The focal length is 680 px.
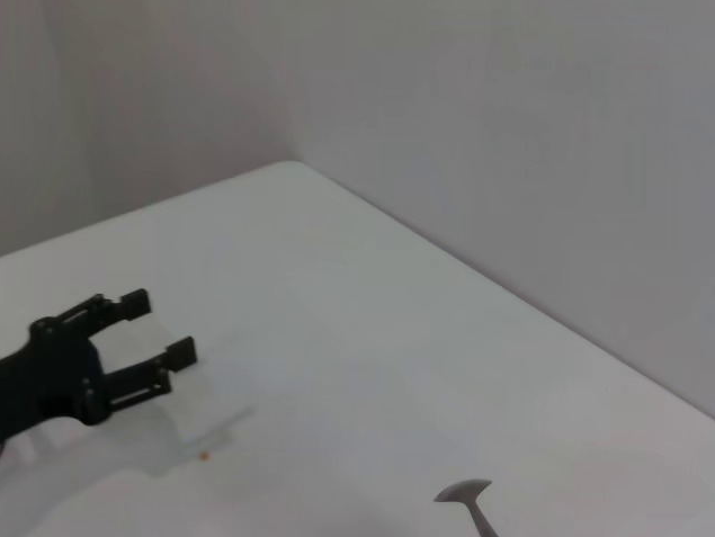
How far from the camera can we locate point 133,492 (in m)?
0.455

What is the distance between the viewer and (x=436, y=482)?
1.515 feet

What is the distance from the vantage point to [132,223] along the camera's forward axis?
0.715 m

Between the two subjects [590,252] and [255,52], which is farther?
[255,52]

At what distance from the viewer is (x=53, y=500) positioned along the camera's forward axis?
1.476 feet

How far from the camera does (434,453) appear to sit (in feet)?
1.578

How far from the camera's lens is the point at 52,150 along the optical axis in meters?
1.044

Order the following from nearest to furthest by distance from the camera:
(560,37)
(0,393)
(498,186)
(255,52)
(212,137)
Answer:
(0,393)
(560,37)
(498,186)
(255,52)
(212,137)

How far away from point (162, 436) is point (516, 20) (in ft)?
1.275

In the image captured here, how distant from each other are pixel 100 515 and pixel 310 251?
1.031ft

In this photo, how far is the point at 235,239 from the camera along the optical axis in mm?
693

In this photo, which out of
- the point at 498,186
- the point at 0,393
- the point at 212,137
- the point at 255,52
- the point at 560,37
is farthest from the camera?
the point at 212,137

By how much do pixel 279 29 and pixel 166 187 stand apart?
494 millimetres

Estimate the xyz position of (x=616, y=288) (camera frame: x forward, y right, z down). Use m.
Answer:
(0.534, 0.203, 0.016)

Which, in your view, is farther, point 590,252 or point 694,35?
point 590,252

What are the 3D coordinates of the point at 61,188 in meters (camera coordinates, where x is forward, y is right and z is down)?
(1.083, -0.463, -0.125)

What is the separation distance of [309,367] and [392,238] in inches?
7.89

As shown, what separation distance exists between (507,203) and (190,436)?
31.6 cm

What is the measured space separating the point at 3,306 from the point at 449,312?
1.283ft

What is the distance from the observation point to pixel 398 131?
650 millimetres

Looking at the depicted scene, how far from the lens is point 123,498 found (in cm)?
45.2

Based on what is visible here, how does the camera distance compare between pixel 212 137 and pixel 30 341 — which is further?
pixel 212 137

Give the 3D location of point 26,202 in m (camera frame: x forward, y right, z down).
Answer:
(1.037, -0.495, -0.100)
